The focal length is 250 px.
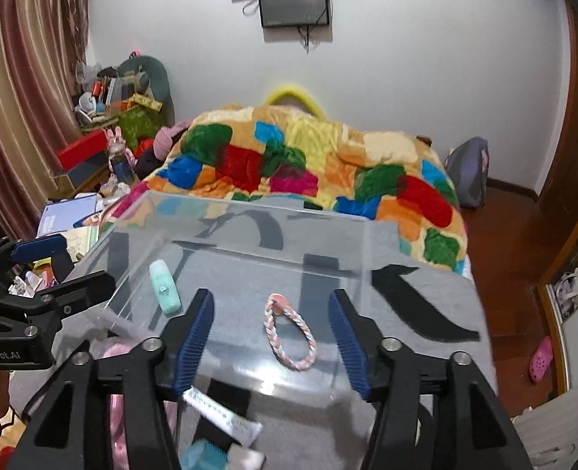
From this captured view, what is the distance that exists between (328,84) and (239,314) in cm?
154.9

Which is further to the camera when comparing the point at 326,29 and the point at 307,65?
the point at 307,65

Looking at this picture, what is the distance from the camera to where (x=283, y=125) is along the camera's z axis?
0.76 meters

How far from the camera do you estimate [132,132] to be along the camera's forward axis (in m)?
1.30

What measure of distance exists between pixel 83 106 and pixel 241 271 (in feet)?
6.54

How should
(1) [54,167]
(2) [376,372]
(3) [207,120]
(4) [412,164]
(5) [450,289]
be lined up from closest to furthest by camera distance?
1. (2) [376,372]
2. (5) [450,289]
3. (4) [412,164]
4. (3) [207,120]
5. (1) [54,167]

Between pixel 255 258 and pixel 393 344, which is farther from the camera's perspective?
pixel 255 258

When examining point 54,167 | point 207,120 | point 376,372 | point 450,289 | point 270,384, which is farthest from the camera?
point 54,167

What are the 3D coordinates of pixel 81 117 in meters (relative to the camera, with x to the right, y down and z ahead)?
(-1.490, -0.866, 1.237)

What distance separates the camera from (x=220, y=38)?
1214mm

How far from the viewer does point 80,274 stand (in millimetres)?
179

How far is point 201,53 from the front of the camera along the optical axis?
4.245 ft

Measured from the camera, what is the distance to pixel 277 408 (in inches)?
6.66

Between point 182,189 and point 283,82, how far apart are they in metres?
1.18

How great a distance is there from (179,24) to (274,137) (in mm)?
1355

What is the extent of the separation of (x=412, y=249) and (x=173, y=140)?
0.85 m

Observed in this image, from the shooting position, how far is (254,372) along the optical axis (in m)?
0.19

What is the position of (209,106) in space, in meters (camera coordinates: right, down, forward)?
(-0.551, -0.916, 1.571)

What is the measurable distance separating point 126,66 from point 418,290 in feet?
6.90

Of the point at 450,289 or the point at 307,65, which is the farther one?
the point at 307,65

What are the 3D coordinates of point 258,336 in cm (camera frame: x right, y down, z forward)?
(-2.7, 9.3, 21.9)

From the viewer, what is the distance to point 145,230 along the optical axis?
271mm

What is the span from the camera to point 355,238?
0.24 meters
